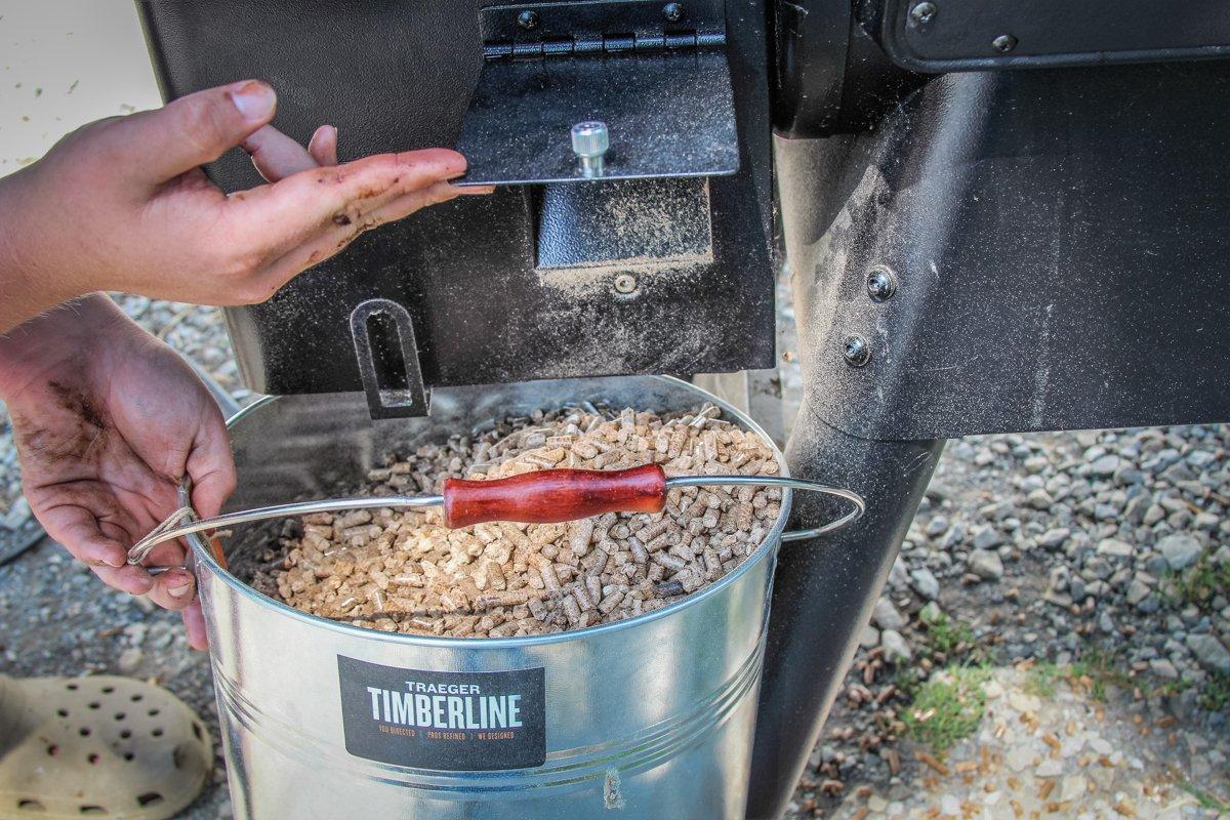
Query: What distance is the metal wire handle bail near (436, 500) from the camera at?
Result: Looks like 0.796 meters.
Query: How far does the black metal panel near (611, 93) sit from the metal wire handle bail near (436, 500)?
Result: The distance is about 0.209 meters.
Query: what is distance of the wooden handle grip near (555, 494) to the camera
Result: 0.810 meters from the camera.
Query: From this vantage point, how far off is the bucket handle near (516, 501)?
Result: I'd estimate 0.809 meters.
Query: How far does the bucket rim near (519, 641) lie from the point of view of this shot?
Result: I'd say 0.775 meters.
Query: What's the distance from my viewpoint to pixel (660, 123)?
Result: The depth is 0.759 meters.
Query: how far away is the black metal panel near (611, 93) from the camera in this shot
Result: 0.785 meters from the camera.
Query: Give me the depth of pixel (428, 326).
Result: That's 0.897 meters.
